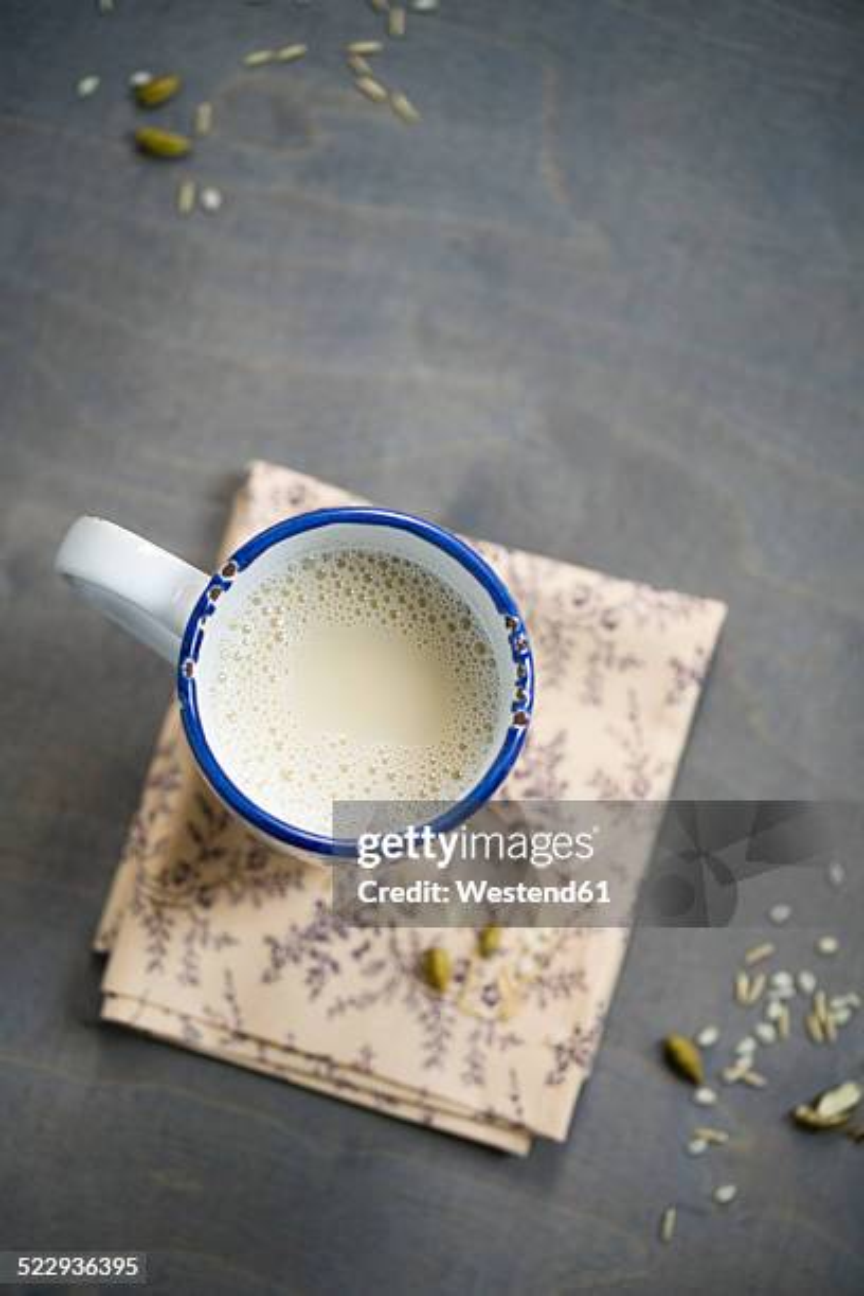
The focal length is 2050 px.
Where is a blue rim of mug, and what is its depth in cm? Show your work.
Location: (365, 519)
Opposite edges: (183, 706), (526, 638)
Size in the image = √((526 - 183)² + (706 - 638)²) = 350 px
Real size ≈ 8.2 cm
Depth = focal length × real size / size in the image = 2050 × 8.2 / 350 = 48.0 cm
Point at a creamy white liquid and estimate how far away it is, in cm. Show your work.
Location: (352, 689)
Opposite edges: (204, 706), (496, 672)
Size in the image = √((496 - 204)² + (706 - 672)²) = 294 px
Real size ≈ 7.4 cm
Depth = focal length × real size / size in the image = 2050 × 7.4 / 294 = 51.6 cm
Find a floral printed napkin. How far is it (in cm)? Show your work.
Location: (363, 985)
Opposite edges: (217, 1055), (718, 604)
Size in the image = √((718 - 217)² + (1055 - 604)²) = 674 px
Real size ≈ 18.7 cm
Depth = focal length × real size / size in the image = 2050 × 18.7 / 674 = 56.9 cm
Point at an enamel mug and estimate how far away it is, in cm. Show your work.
Location: (204, 598)
Opposite edges: (60, 572), (530, 687)
Size in the image = √((530 - 60)² + (687 - 572)²) = 484 px
Real size ≈ 11.4 cm
Depth = focal length × real size / size in the image = 2050 × 11.4 / 484 = 48.3 cm
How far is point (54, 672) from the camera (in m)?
0.596
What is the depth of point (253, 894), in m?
0.569
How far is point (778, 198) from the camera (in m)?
0.617
